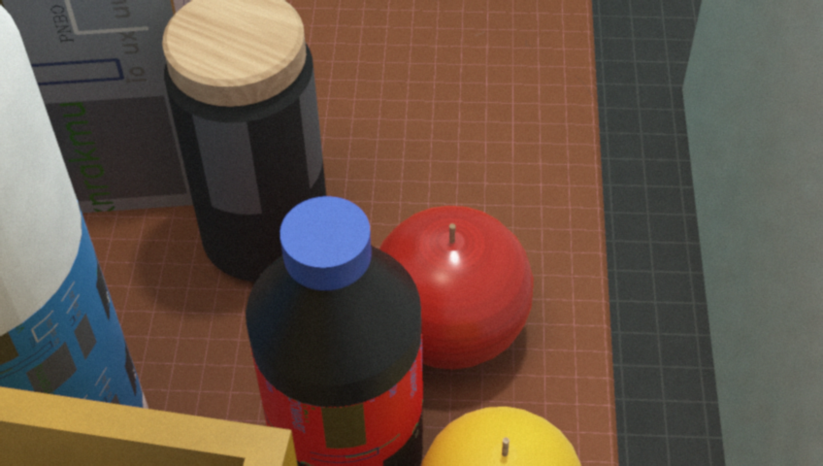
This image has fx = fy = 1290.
When the point at [667, 25] and the jar at [244, 124] are compared by distance to the camera, the closer is the jar at [244, 124].
The bottle at [339, 342] lies at a distance from the jar at [244, 124] of about 11.6 centimetres.
The bottle at [339, 342] lies at roughly 44.1 centimetres from the camera.
The point at [106, 1] sits 52.6 centimetres from the camera.
In this image, the point at [103, 38] is behind the point at [346, 400] by roughly 8.6 centimetres.
Seen from the camera, the point at [273, 123] lies at a depth of 51.7 centimetres.
Measured from the camera, the point at [184, 71] is 50.2 centimetres away.
